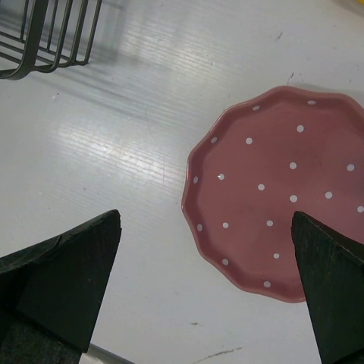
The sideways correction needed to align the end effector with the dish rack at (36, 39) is 0.109 meters left.
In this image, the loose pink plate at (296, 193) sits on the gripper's right.
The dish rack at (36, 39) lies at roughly 0.187 meters from the camera.
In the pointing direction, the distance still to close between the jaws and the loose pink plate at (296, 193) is 0.087 meters.
